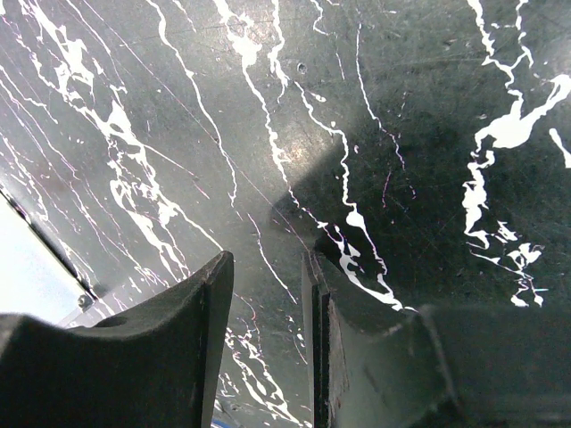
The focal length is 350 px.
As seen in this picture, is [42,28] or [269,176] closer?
[269,176]

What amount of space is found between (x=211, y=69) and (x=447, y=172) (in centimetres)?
8.7

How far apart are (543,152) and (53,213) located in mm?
318

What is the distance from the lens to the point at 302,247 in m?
0.151

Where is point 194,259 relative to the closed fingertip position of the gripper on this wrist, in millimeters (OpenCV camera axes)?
(-46, 8, 56)

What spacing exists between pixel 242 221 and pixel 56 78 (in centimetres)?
12.0

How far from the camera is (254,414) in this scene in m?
0.302

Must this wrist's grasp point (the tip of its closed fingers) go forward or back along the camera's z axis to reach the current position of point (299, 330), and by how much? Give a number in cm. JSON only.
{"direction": "forward", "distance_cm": 4.0}

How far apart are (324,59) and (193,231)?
0.119 metres

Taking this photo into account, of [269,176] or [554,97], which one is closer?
[554,97]

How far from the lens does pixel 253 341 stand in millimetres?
224

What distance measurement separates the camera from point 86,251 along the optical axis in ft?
0.948

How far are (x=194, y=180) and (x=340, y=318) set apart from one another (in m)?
0.112

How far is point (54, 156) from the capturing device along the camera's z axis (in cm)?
22.4

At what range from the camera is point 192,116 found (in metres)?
0.142

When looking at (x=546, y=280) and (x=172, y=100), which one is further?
(x=172, y=100)

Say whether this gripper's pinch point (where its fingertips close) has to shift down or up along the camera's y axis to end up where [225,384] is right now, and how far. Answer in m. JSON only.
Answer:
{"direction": "down", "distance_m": 0.126}

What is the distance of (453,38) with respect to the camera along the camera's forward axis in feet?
0.273

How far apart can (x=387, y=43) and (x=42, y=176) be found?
0.850ft

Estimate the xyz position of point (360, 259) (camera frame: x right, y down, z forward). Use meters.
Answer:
(0.029, 0.017, 0.138)

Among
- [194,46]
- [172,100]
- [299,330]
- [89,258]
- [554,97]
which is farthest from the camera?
[89,258]

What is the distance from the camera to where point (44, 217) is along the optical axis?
29.5 centimetres

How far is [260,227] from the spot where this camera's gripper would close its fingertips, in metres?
0.016

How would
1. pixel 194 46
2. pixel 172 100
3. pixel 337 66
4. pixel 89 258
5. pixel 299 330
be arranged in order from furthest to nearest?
pixel 89 258, pixel 299 330, pixel 172 100, pixel 194 46, pixel 337 66

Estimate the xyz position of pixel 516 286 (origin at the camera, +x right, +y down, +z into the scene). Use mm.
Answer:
(73, 22, 110)

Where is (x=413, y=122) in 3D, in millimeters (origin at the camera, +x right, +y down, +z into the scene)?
(36, -27, 99)

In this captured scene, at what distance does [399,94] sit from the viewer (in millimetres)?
97
